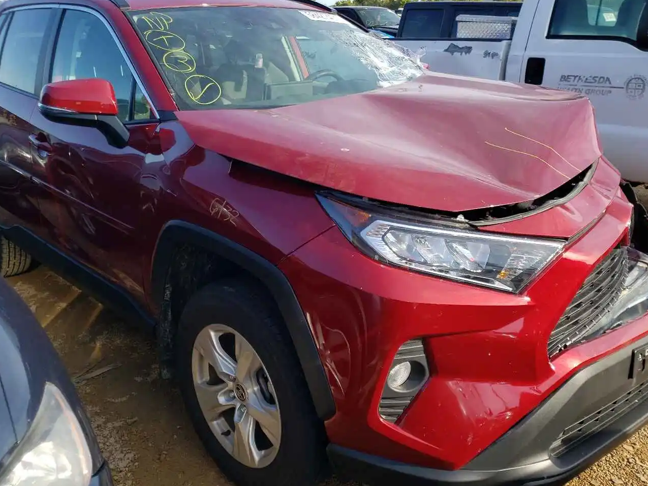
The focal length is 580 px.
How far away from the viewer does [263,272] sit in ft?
5.56

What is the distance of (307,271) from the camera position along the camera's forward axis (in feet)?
5.20

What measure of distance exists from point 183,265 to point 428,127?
1.03m

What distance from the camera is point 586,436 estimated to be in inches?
68.2

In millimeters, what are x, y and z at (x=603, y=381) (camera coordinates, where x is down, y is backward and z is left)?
(393, -1663, -796)

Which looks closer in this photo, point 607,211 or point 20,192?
point 607,211

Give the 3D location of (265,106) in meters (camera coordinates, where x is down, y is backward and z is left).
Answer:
(-0.53, -2.26, 0.23)

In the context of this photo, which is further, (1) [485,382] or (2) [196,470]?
(2) [196,470]

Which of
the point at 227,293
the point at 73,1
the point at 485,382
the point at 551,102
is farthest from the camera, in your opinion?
the point at 73,1

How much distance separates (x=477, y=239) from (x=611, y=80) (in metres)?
2.82

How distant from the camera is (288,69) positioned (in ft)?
8.53

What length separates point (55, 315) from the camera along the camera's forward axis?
3522 mm

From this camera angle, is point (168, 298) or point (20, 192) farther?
point (20, 192)

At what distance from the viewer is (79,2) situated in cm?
275

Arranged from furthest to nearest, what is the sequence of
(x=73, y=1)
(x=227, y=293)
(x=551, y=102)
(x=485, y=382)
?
(x=73, y=1) > (x=551, y=102) > (x=227, y=293) > (x=485, y=382)

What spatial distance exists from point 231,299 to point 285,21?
63.7 inches

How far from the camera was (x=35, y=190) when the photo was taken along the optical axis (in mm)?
2957

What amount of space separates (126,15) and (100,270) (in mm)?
1121

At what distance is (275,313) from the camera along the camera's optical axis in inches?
69.2

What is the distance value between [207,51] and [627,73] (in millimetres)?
2691

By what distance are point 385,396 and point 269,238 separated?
21.4 inches

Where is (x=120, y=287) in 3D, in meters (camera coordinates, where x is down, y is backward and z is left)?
(0.19, -2.53, 0.89)

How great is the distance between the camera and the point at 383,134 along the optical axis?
1.91m
